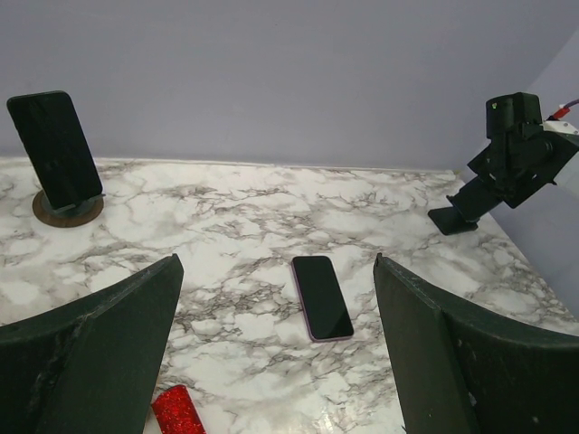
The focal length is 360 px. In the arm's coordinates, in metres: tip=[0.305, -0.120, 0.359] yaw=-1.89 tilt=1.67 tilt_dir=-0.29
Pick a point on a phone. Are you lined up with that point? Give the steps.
Phone: at (328, 323)
Spot straight below the gripper: below the picture
Error right in the picture ~ 0.163 m
Error up in the picture ~ 0.178 m
Picture right, in the arm's axes = (cos(yaw), sin(yaw)) = (cos(-1.89), sin(-1.89)) = (-0.314, -0.949)
Picture up, in the arm's axes = (-sin(yaw), cos(yaw)) = (0.949, -0.314)
Move = error right * picture right + error up * picture up = 0.163 * (-0.314, -0.949) + 0.178 * (0.949, -0.314) = (0.118, -0.211) m
Goal = tip + move = (0.305, -0.120) + (0.118, -0.211) = (0.423, -0.331) m
Distance to move = sqrt(0.118**2 + (-0.211)**2) = 0.242 m
Lined up (within 0.02 m)? 0.242 >= 0.02, so no
